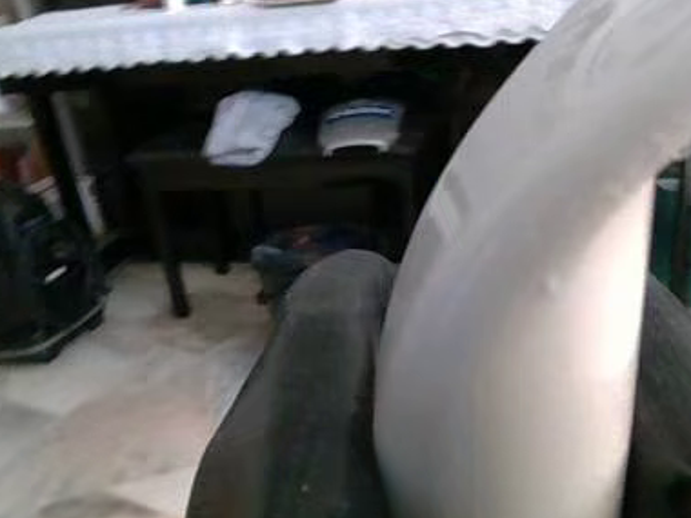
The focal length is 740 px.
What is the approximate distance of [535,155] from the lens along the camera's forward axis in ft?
0.225

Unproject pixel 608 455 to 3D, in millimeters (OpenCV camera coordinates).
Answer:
(22, 16, 60)

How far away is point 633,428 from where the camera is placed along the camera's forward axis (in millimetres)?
64

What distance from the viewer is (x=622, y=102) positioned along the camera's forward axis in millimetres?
65

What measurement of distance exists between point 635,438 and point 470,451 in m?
0.016

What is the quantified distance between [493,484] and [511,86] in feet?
0.134

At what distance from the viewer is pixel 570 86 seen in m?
0.069

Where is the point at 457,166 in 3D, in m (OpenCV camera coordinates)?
(0.012, -0.009, 0.075)

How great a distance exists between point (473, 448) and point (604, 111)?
3.2 centimetres

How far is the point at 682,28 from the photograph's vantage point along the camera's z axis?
64 millimetres

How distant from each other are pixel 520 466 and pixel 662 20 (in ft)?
0.136

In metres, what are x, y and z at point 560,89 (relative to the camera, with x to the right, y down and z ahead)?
(0.021, -0.016, 0.069)

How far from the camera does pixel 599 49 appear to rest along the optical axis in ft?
0.225

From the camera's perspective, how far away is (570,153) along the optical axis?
67 millimetres

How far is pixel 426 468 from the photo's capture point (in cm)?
6.1

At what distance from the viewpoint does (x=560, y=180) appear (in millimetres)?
67

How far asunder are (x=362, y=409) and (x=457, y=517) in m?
0.013
